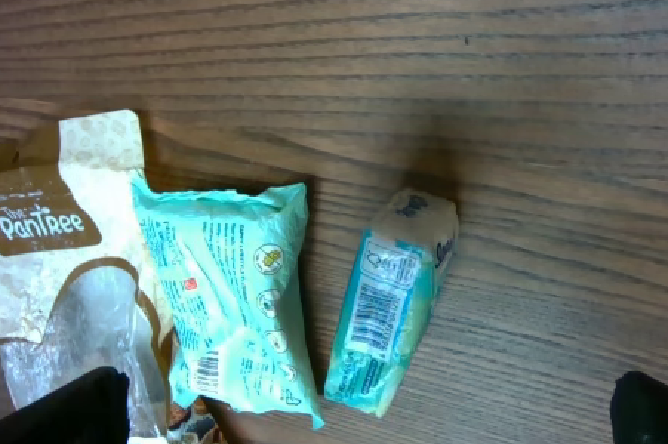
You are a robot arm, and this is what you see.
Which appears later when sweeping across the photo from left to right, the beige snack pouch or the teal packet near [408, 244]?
the teal packet
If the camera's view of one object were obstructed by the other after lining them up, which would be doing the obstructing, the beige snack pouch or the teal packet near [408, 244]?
the teal packet
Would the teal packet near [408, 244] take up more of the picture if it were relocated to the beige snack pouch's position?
no
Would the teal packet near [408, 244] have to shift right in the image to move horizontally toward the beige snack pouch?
no
